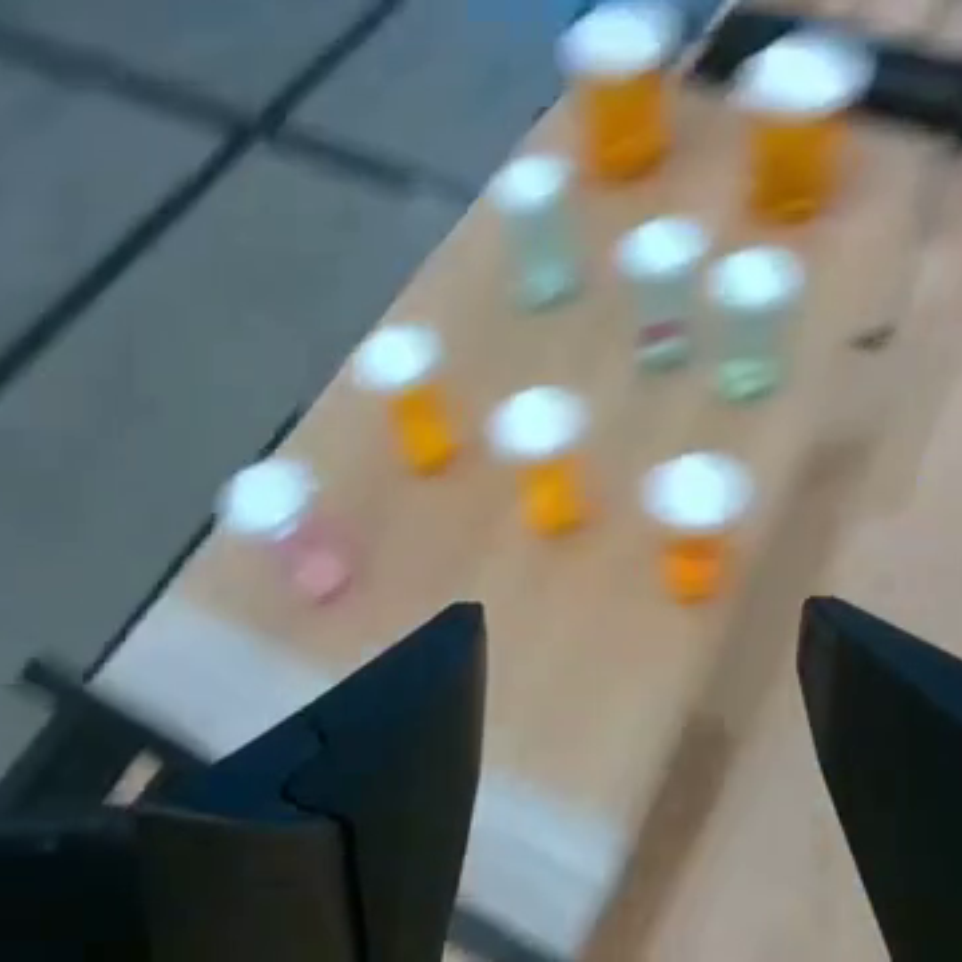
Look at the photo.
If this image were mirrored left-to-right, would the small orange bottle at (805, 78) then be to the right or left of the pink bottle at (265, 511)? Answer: Left
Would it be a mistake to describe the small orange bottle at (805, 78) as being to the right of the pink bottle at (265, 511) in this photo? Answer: No
